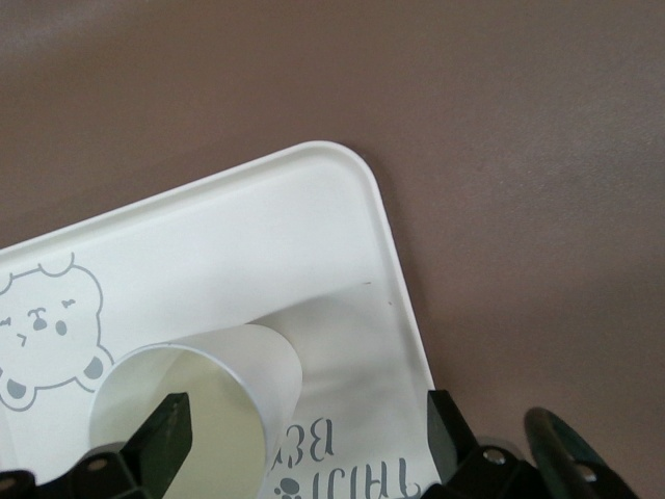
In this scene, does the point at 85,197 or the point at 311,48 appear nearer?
the point at 311,48

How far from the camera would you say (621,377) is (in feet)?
0.647

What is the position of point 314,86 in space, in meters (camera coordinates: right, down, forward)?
(-0.012, -0.091, 0.222)

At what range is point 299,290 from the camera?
0.742 ft

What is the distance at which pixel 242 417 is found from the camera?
22.4cm

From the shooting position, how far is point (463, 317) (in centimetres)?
21.1

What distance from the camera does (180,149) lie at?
0.784 feet

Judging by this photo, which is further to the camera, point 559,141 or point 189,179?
point 189,179

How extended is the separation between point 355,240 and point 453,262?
2.08 inches

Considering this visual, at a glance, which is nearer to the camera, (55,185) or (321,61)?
(321,61)

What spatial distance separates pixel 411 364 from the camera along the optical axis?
8.45 inches

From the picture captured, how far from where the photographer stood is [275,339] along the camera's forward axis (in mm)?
215

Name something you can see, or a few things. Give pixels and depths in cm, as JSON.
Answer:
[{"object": "tray", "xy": [207, 250], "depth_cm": 23.6}]

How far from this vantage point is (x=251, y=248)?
230 millimetres

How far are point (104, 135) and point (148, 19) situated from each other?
0.075 meters

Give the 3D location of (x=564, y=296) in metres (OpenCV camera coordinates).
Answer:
(0.116, 0.023, 0.201)

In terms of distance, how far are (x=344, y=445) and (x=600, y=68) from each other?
236 millimetres

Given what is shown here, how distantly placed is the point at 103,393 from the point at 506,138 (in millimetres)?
220
